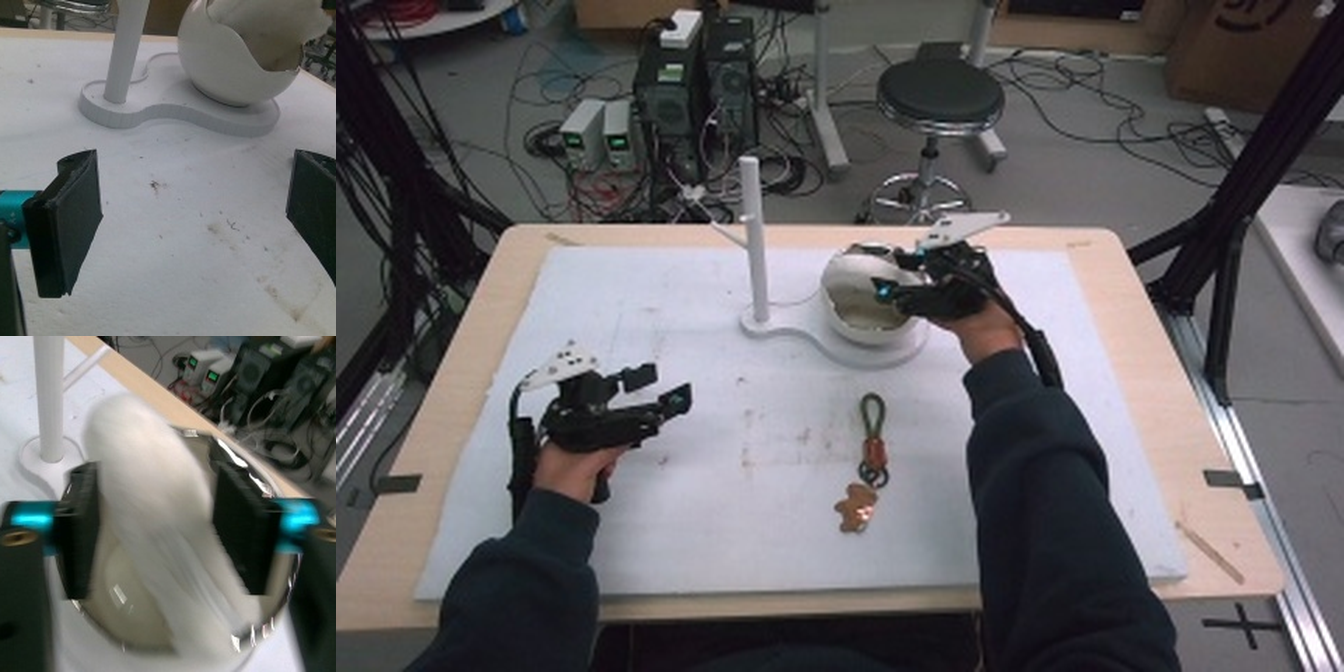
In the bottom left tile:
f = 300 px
### depth of the white fluffy wad located at 151,469
Report lengths in centimeters. No need to be exact.
11

### depth of the spot at 233,386
Report lengths in centimeters. No need to be exact.
149

### What is the distance between the camera and the spot at 16,644 (centimeters)? No need to be exact.
4

### Give an estimate of the distance between the white fluffy wad located at 151,469 and the spot at 315,576. Report lengths in centimeters. No need to be exact.
6

### Identify the one closer to the camera: the spot at 329,442 or the spot at 56,530.
spot at 56,530

### Going by depth from the camera, is the spot at 227,497 the nearer one relative to the spot at 315,576? (yes/no)
No.

